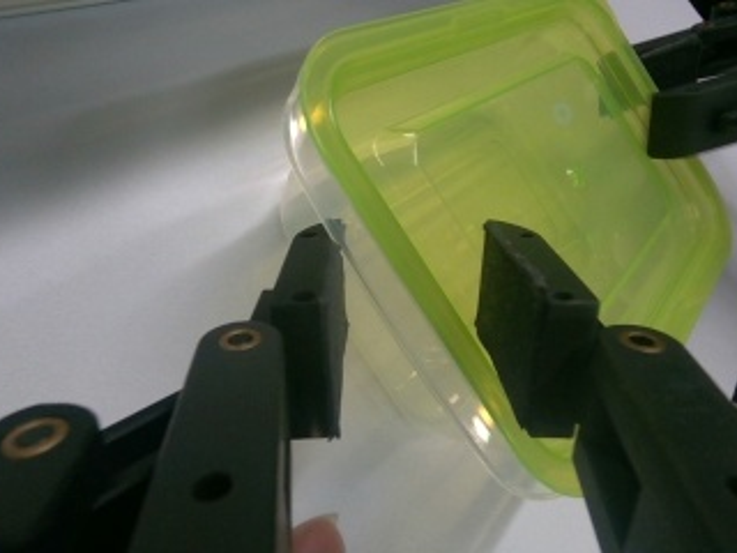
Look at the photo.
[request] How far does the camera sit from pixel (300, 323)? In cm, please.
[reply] Maybe 8.1 centimetres.
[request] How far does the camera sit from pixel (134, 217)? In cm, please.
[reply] Maybe 12.6 centimetres.
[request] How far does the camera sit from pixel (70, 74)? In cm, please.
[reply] Maybe 13.1 centimetres.
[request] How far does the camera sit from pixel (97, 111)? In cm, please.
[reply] Maybe 13.1 centimetres.
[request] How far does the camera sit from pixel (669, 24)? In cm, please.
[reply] Maybe 38.0 centimetres.
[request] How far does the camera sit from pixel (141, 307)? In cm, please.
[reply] Maybe 11.9 centimetres.
